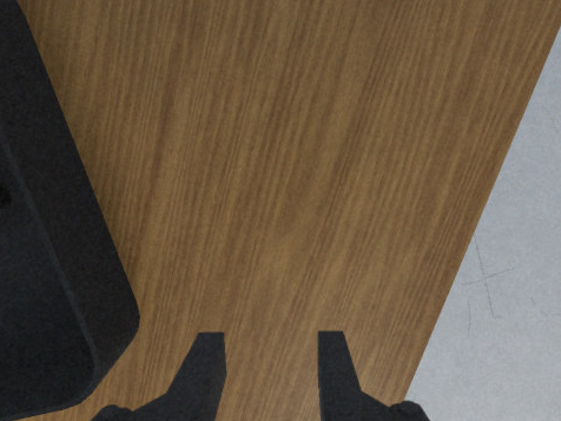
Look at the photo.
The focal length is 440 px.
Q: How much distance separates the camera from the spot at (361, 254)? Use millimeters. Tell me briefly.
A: From the viewpoint of this photo, the spot at (361, 254) is 217 mm away.
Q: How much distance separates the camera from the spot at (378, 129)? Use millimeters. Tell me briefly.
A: From the viewpoint of this photo, the spot at (378, 129) is 201 mm away.
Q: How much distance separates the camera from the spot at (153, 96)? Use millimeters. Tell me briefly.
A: From the viewpoint of this photo, the spot at (153, 96) is 207 mm away.
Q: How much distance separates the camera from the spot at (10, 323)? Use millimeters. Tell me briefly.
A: From the viewpoint of this photo, the spot at (10, 323) is 239 mm away.
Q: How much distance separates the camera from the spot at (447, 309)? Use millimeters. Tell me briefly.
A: From the viewpoint of this photo, the spot at (447, 309) is 221 mm away.
